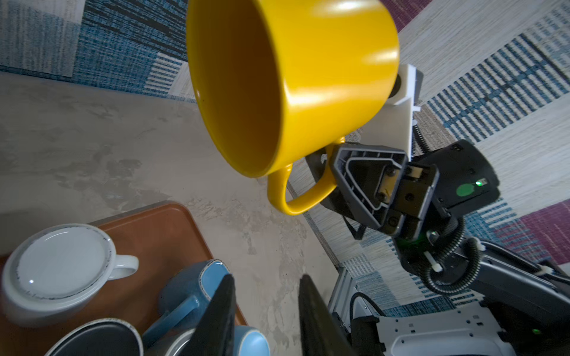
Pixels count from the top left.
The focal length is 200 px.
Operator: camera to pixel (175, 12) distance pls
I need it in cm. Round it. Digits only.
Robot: 44
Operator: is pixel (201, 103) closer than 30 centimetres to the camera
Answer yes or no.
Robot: Yes.
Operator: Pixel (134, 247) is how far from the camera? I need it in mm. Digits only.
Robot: 326
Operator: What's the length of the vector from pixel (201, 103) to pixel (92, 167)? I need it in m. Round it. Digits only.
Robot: 0.36
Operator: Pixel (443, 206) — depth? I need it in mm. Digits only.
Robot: 218
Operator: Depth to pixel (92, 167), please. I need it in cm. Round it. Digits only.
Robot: 35
